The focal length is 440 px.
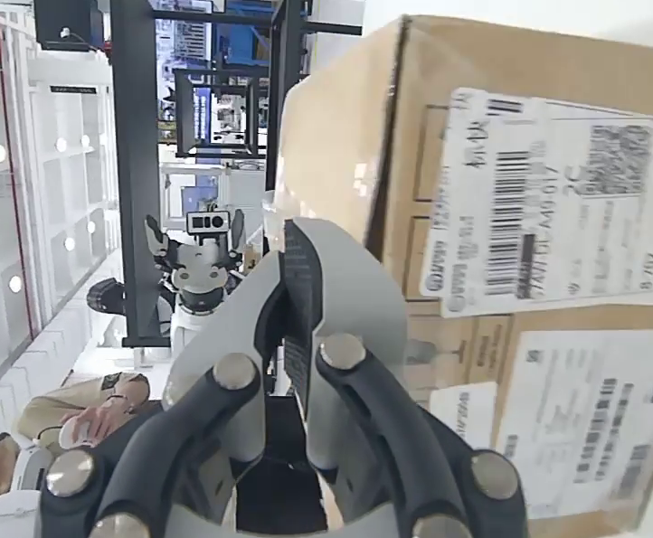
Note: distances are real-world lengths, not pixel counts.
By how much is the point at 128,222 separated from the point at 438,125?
835 millimetres

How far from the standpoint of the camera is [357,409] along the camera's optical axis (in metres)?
0.08

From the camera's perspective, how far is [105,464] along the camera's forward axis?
2.78 inches

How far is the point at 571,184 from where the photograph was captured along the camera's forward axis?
162 mm

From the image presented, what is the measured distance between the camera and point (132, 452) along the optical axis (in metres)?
0.07

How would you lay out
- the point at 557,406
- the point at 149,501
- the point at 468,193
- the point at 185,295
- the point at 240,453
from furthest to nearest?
1. the point at 185,295
2. the point at 557,406
3. the point at 468,193
4. the point at 240,453
5. the point at 149,501

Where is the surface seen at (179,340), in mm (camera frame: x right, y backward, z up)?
(-214, -641, -108)

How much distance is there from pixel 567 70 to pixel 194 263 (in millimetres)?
495

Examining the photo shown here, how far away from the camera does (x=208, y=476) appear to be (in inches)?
3.05

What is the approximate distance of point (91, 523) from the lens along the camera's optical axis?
0.06m

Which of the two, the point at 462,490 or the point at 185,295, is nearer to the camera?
the point at 462,490

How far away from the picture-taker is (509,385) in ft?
0.62

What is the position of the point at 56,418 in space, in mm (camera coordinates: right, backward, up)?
(-646, -1046, -363)

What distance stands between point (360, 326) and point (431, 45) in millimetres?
96

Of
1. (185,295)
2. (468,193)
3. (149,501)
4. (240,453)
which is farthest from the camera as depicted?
(185,295)

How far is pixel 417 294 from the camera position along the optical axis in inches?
6.54

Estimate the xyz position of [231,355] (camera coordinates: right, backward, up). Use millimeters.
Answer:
(-19, -89, -18)

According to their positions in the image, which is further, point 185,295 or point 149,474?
point 185,295

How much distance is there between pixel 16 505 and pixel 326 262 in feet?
2.36

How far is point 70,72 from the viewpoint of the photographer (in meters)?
4.49

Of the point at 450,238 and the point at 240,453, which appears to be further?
the point at 450,238

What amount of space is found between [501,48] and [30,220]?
20.358ft

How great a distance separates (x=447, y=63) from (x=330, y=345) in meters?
0.10
